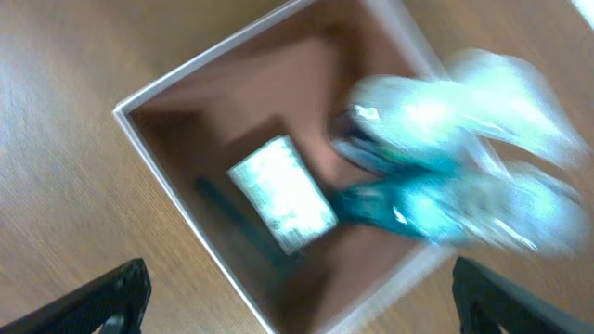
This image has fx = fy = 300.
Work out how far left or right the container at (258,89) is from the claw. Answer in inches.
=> 1.4 inches to the left
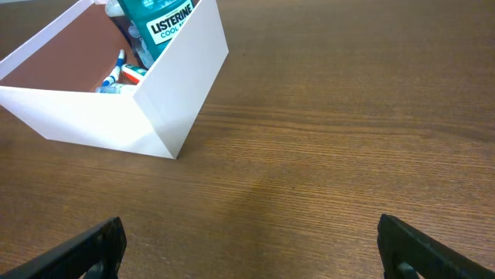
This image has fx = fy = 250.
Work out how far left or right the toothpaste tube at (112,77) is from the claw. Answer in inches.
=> 7.0 inches to the left
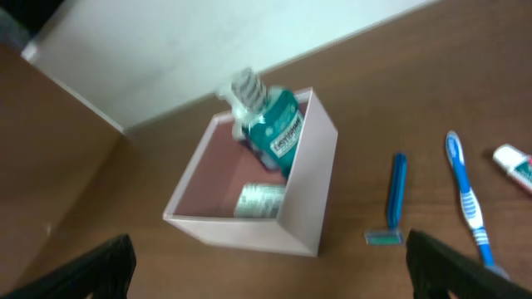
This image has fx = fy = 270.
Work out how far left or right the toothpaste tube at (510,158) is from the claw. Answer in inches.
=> 8.8 inches to the right
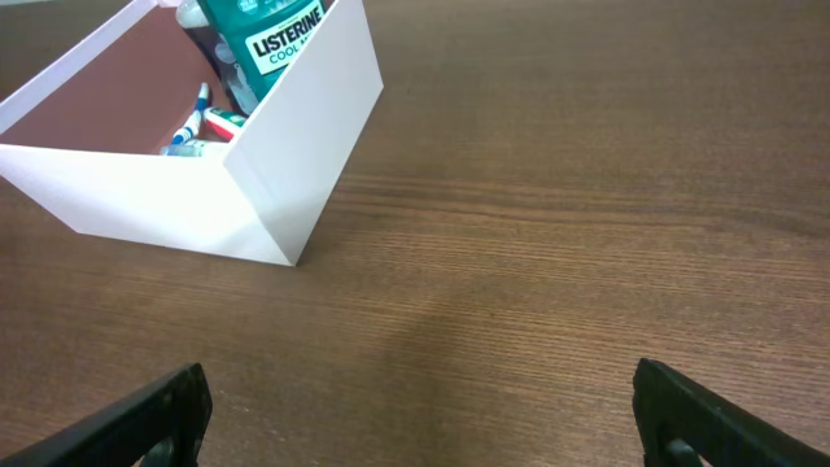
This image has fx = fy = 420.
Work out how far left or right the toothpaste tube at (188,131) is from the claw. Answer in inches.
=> 7.0 inches to the left
